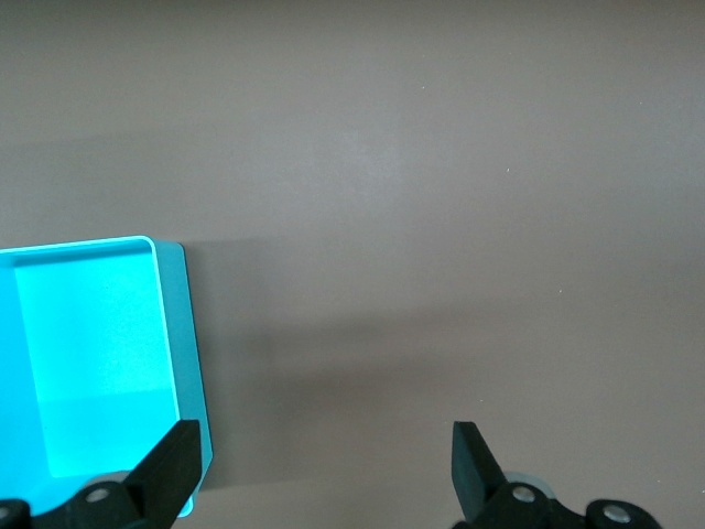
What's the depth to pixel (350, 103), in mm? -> 536 mm
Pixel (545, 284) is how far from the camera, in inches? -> 22.1 in
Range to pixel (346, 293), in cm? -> 55.8 cm
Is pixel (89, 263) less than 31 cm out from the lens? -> no
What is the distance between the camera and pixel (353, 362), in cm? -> 56.7 cm
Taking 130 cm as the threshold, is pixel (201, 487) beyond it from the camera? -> no
